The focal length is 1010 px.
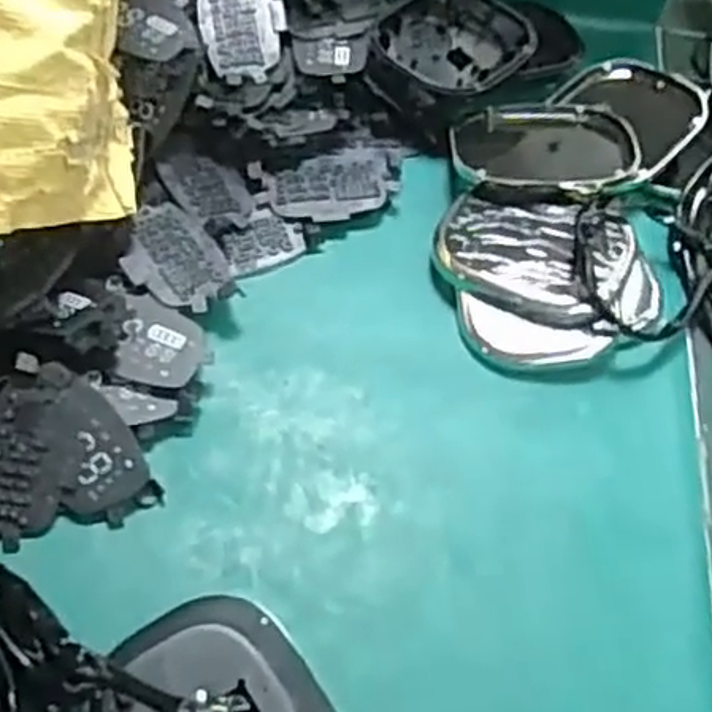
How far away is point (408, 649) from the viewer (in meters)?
0.594

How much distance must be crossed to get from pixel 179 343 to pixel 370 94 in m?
0.292

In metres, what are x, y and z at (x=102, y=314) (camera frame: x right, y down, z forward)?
(-0.172, -0.028, 0.676)

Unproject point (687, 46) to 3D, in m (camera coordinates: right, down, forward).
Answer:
(0.313, -0.294, 0.954)

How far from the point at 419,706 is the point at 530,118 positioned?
1.613 ft

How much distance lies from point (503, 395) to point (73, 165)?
0.330 m

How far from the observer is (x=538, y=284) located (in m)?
0.744

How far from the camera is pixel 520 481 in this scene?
667 mm

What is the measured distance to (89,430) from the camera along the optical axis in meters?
0.646

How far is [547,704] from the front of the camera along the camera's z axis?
580 millimetres

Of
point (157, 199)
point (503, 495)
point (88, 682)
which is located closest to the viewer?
point (88, 682)

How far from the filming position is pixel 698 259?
0.786 metres

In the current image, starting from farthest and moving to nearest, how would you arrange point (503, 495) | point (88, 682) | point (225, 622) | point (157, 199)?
point (157, 199), point (503, 495), point (225, 622), point (88, 682)

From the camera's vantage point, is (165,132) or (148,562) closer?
(148,562)

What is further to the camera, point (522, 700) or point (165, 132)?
point (165, 132)

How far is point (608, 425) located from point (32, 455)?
389 millimetres

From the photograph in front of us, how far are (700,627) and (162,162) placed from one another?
0.503m

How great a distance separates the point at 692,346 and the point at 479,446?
0.634ft

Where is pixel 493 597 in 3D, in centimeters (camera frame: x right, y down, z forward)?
(8.1, 14.2, 61.5)

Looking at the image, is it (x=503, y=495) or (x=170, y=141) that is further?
(x=170, y=141)

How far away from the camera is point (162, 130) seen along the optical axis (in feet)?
2.568

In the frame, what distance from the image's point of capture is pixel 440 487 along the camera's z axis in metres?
0.665

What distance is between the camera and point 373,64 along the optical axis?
84.6 cm
